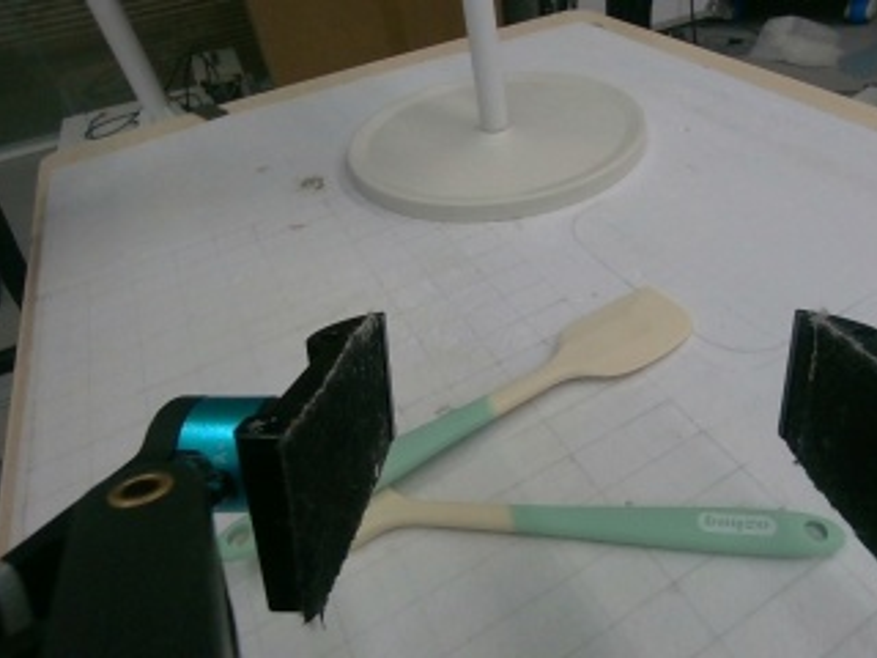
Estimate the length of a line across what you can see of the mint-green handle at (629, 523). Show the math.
Actual size: about 10.5 cm
Edge pixels: (513, 515), (844, 538)
Size in the image = sqrt((844 - 513)^2 + (538 - 515)^2) = 332 px
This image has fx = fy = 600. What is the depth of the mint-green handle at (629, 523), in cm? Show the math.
Depth = focal length * actual size / size in the image = 600 * 10.5 / 332 = 19.0 cm
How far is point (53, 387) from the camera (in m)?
0.279
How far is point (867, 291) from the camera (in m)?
0.276
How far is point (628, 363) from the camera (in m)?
0.253
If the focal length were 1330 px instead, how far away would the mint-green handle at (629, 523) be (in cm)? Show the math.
Depth = focal length * actual size / size in the image = 1330 * 10.5 / 332 = 42.1 cm
